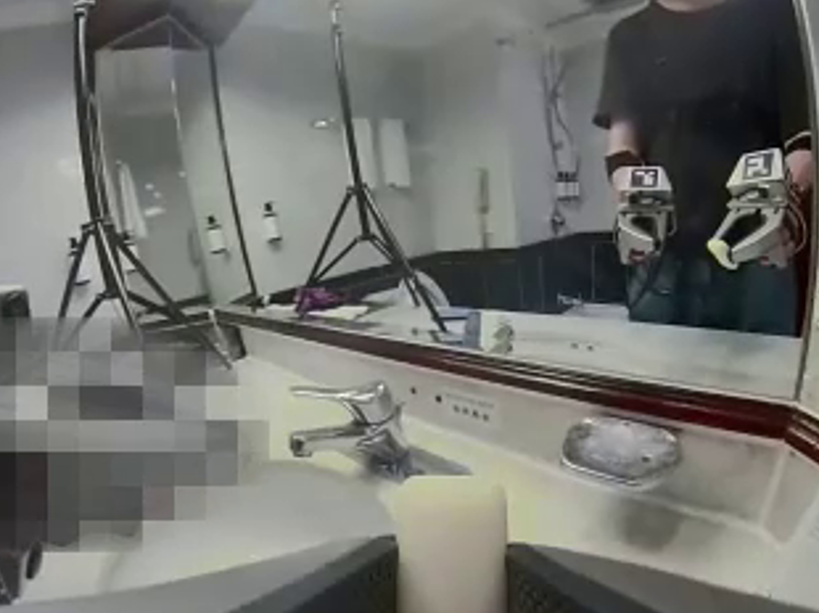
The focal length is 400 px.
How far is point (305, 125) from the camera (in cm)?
163.4
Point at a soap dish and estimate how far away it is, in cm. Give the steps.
Pixel: (619, 447)
Edges: (563, 440), (677, 463)
Size in pixels = √((677 - 563)² + (463 - 440)²) = 116 px
Physical size ≈ 10.7 cm
Depth = focal length × physical size / size in pixels = 400 × 10.7 / 116 = 36.9 cm
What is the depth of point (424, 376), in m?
0.572
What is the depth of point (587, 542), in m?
0.346
